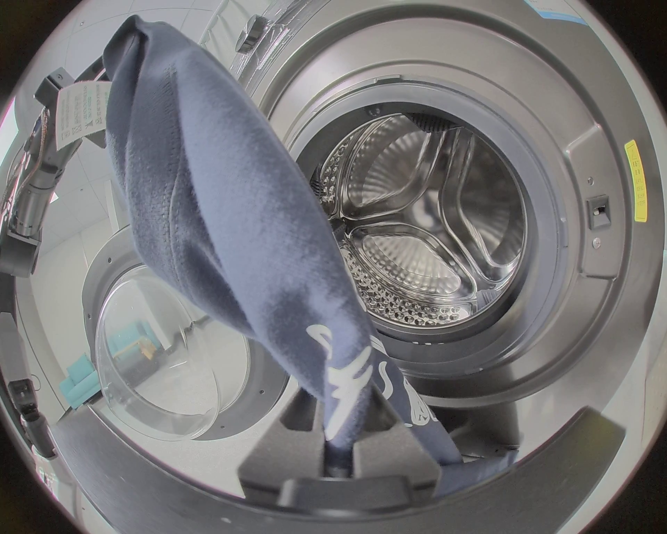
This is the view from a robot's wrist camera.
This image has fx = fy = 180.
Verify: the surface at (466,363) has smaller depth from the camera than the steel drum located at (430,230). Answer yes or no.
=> yes
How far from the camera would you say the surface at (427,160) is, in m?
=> 0.324
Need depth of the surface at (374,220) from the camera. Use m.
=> 0.472
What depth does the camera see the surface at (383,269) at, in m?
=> 0.533
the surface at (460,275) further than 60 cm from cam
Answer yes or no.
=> no
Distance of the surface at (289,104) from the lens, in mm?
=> 154
